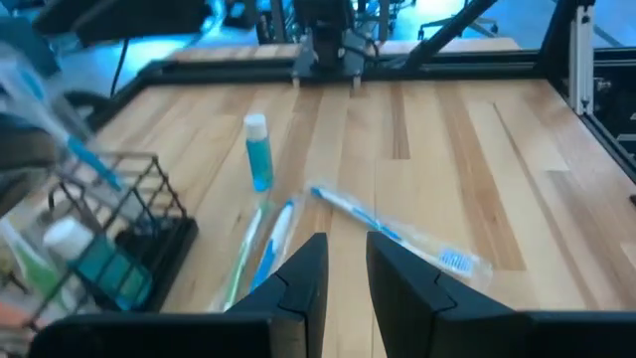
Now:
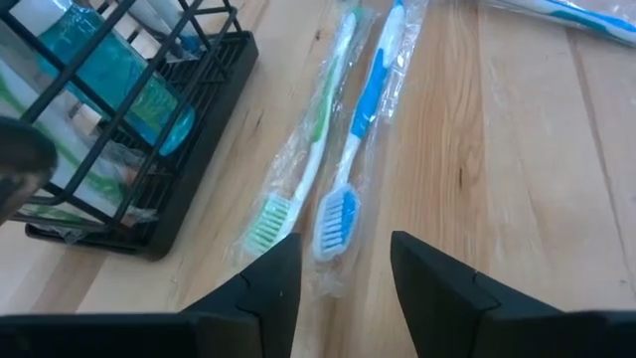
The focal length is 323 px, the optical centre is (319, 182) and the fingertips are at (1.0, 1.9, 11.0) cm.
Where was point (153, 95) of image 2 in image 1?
[132, 281]
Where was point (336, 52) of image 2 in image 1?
[246, 238]
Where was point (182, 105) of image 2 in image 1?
[146, 279]
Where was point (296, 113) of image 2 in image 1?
[218, 278]
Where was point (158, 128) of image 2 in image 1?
[131, 297]
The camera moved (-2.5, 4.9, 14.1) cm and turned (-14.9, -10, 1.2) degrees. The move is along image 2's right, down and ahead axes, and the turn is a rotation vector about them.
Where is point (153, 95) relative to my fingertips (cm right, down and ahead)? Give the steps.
Match in image 1: (132, 281)
Lens distortion: small
Without the rotation = (132, 281) rotated by (14.9, 10, -1.2) degrees = (208, 193)
Disparity in y = 193 - 95 = 98 px
Pixels from centre = 193 - 182 = 11 px
Depth = (focal length * move down - pixels from centre * move ahead) / disparity = (323 * 4.9 - 11 * 14.1) / 98 = (1582.7 - 155.1) / 98 = 1427.6 / 98 = 14.6 cm
Right of the camera = (x - centre x) * depth / focal length = (153 - 319) * 14.6 / 323 = -7.5 cm
Down from the camera = (y - centre y) * depth / focal length = (95 - 182) * 14.6 / 323 = -3.9 cm
From the fingertips = (right, down, depth) - fingertips = (-7.5, -3.9, 14.6) - (1.0, 1.9, 11.0) = (-8.5, -5.8, 3.6) cm
If I closed now, would that point be between the fingertips? no
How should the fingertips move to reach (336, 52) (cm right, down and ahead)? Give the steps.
Match in image 1: (246, 238)
Lens distortion: small
Without the rotation = (246, 238) rotated by (14.9, 10, -1.2) degrees = (305, 154)
Disparity in y = 154 - 52 = 102 px
Pixels from centre = 154 - 182 = -28 px
Depth = (focal length * move down - pixels from centre * move ahead) / disparity = (323 * 4.9 - (-28) * 14.1) / 102 = (1582.7 - (-394.8)) / 102 = 1977.5 / 102 = 19.4 cm
Right of the camera = (x - centre x) * depth / focal length = (336 - 319) * 19.4 / 323 = 1.0 cm
Down from the camera = (y - centre y) * depth / focal length = (52 - 182) * 19.4 / 323 = -7.8 cm
From the fingertips = (right, down, depth) - fingertips = (1.0, -7.8, 19.4) - (1.0, 1.9, 11.0) = (0.0, -9.7, 8.4) cm
If I closed now, would that point be between the fingertips? no
